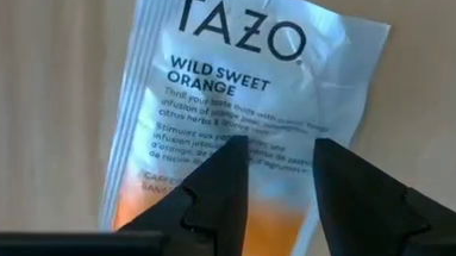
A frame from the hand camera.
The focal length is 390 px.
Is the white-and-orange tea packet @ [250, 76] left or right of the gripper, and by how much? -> Left by 1.1 centimeters
